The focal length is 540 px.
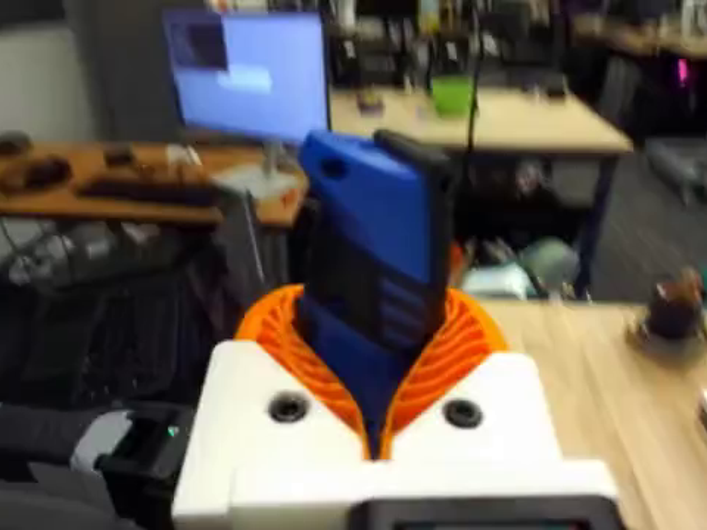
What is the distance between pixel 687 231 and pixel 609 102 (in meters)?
2.20

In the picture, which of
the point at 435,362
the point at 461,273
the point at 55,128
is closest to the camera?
the point at 435,362

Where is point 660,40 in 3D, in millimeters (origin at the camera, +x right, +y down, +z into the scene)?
(2670, -1957, 4625)

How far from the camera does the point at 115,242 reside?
8.584ft

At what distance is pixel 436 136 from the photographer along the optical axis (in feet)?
7.21

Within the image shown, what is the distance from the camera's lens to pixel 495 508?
0.303 feet

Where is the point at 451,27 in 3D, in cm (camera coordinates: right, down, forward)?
(70.7, -172.1, 385.5)

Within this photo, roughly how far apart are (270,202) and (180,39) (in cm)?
62.4

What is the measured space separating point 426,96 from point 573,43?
3156mm

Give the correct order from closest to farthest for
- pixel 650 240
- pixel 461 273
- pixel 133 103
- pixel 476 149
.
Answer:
pixel 461 273
pixel 476 149
pixel 133 103
pixel 650 240

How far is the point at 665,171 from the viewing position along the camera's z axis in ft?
13.66

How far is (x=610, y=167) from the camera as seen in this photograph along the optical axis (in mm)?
2275

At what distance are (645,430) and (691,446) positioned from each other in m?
0.05

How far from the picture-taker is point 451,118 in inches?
96.64

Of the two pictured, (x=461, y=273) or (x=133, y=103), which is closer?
(x=461, y=273)

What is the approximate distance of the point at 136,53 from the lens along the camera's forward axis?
277.6 centimetres

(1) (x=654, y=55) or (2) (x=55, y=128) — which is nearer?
(2) (x=55, y=128)

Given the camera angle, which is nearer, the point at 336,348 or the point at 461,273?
the point at 336,348

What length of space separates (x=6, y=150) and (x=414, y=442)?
2047 mm

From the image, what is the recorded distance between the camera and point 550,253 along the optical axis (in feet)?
3.94

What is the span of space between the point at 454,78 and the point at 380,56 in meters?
1.76

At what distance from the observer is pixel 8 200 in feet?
4.74

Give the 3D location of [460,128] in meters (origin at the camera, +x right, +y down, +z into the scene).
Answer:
(0.463, -0.592, 2.322)
